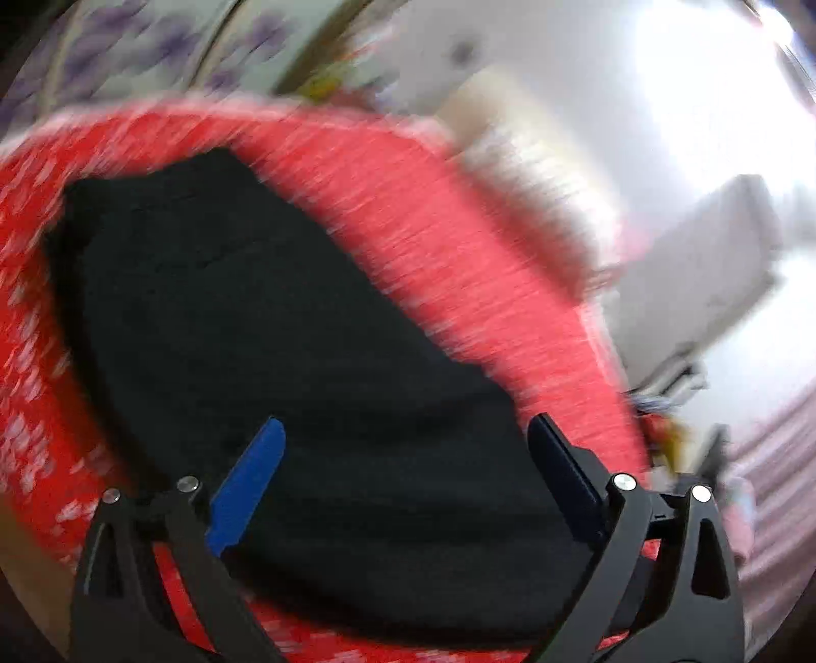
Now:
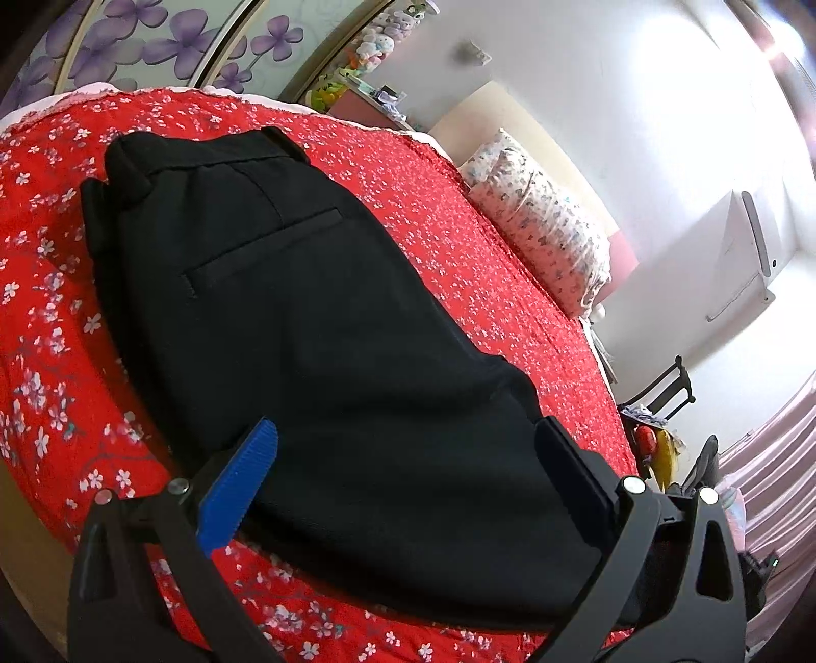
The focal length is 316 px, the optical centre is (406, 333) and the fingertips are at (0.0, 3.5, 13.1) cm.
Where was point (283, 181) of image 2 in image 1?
[234, 203]
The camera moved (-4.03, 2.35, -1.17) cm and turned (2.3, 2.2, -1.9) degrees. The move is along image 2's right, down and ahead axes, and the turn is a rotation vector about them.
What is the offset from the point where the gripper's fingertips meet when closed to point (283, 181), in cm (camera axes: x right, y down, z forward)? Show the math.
Same point in image 1: (234, 203)
Lens distortion: too large to triangulate
Estimated depth ≈ 16.9 cm
Right of the camera ≈ -7.7 cm
Down from the camera ≈ -9.5 cm
From the fingertips = (right, down, depth) - fingertips = (-7.7, -9.5, 16.9) - (0.0, 3.5, 13.1) = (-7.7, -13.0, 3.8) cm
Would closing now pinch that exact spot? no
